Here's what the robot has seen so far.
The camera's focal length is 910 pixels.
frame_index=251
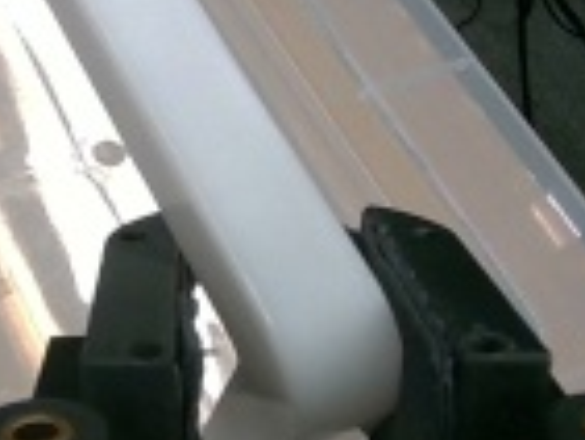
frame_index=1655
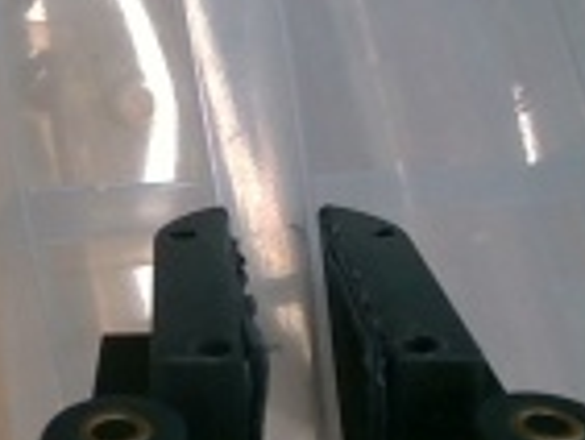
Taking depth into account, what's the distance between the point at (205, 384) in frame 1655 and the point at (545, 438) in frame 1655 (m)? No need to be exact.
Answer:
0.03 m
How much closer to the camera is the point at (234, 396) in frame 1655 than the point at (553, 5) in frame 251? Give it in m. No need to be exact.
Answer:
1.71 m
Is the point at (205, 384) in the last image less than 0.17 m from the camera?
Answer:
yes
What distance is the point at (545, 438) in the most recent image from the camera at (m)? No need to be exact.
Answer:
0.07 m
